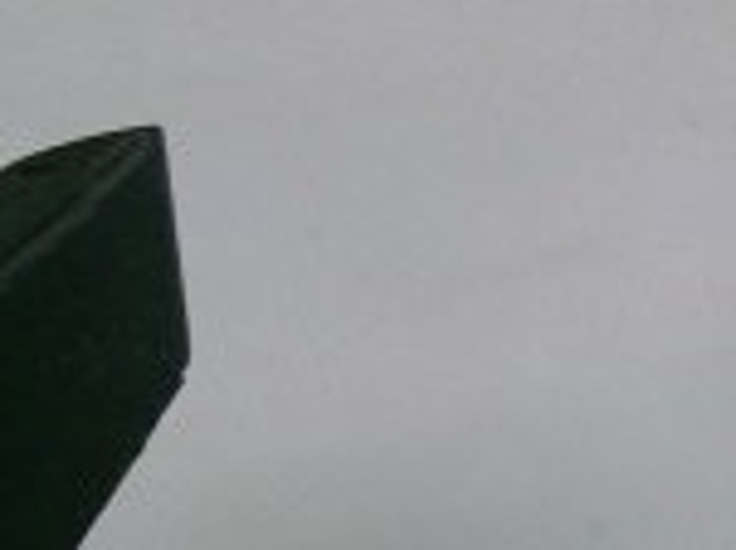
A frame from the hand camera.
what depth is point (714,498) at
238 mm
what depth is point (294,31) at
338 mm
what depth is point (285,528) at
237 mm
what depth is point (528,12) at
347 mm
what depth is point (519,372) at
260 mm
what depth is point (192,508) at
240 mm
